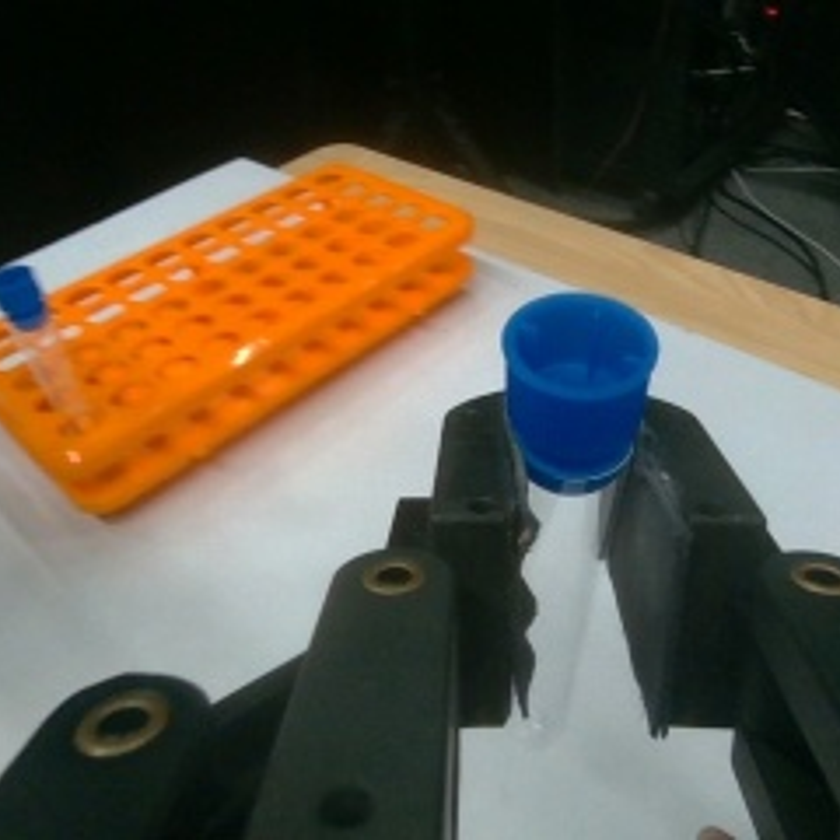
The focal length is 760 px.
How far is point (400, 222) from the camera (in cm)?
41.4
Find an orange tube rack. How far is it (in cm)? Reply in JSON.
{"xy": [215, 323], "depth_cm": 35.3}
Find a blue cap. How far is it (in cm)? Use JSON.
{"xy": [579, 344], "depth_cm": 7.2}
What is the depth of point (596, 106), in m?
1.492
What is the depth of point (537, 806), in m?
0.234
